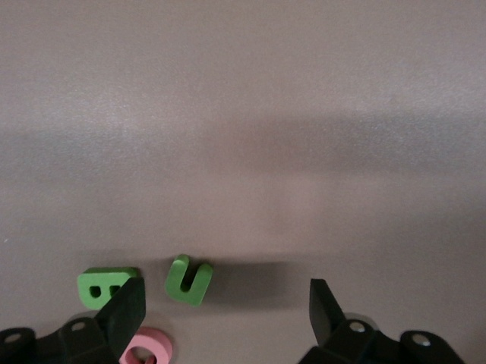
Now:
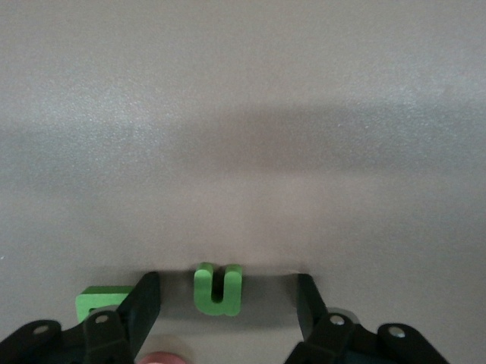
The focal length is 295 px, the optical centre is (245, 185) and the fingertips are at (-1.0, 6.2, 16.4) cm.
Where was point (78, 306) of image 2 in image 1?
[79, 284]
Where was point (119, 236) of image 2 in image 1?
[110, 223]
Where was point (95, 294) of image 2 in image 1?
[94, 274]
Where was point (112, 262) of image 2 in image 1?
[104, 246]
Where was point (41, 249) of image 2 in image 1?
[40, 234]
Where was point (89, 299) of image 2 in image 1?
[89, 278]
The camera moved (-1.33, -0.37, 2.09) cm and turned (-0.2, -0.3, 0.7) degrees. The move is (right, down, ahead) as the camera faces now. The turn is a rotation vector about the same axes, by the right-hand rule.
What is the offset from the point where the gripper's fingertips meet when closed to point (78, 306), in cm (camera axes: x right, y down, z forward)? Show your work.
Same point in image 1: (79, 284)
Lens distortion: small
Corrected for the turn = (79, 284) rotated by (0.2, 0.3, -0.7) degrees = (82, 285)
Shift in y = 285 - 306 = -21 px
Pixels from centre = 285 - 185 = 100 px
Depth = (focal length * move down - pixels from centre * move ahead) / shift = (295 * (-0.37) - 100 * 2.09) / (-21) = (-109.15 - 209) / (-21) = -318.15 / (-21) = 15.1 cm
Right of the camera = (x - centre x) * depth / focal length = (78 - 245) * 15.1 / 295 = -8.5 cm
Down from the camera = (y - centre y) * depth / focal length = (306 - 185) * 15.1 / 295 = 6.2 cm
Offset = (right, down, depth) - fingertips = (-8.5, 6.2, 15.1) - (-1.0, 6.2, 16.4) = (-7.5, 0.0, -1.3) cm
Is that point where the fingertips would close? no
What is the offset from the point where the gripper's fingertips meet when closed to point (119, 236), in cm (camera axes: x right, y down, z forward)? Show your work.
Same point in image 1: (110, 223)
Lens distortion: small
Corrected for the turn = (110, 223) rotated by (0.2, 0.3, -0.7) degrees = (112, 223)
Shift in y = 223 - 236 = -13 px
Pixels from centre = 223 - 185 = 38 px
Depth = (focal length * move down - pixels from centre * move ahead) / shift = (295 * (-0.37) - 38 * 2.09) / (-13) = (-109.15 - 79.42) / (-13) = -188.57 / (-13) = 14.5 cm
Right of the camera = (x - centre x) * depth / focal length = (119 - 245) * 14.5 / 295 = -6.2 cm
Down from the camera = (y - centre y) * depth / focal length = (236 - 185) * 14.5 / 295 = 2.5 cm
Offset = (right, down, depth) - fingertips = (-6.2, 2.5, 14.5) - (-1.0, 6.2, 16.4) = (-5.2, -3.7, -1.9) cm
Is that point where the fingertips would close? no
